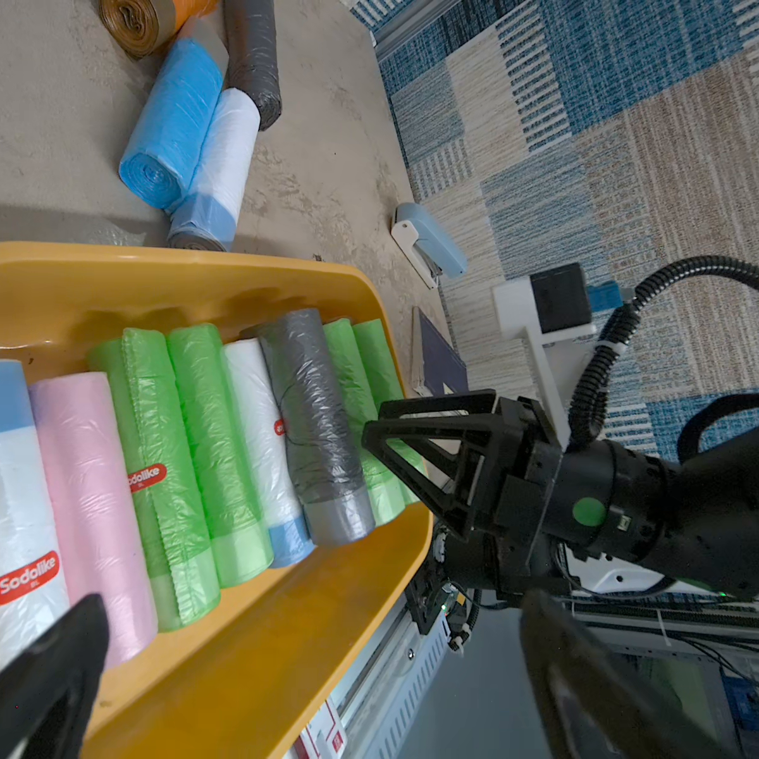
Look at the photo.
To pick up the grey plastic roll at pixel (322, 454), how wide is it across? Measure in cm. About 4.4 cm.
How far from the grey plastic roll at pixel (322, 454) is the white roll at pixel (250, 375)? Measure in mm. About 69 mm.
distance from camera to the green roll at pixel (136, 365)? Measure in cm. About 22.6 cm.
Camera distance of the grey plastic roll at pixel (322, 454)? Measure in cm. About 28.2 cm.
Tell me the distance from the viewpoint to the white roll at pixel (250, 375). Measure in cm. About 28.9 cm.
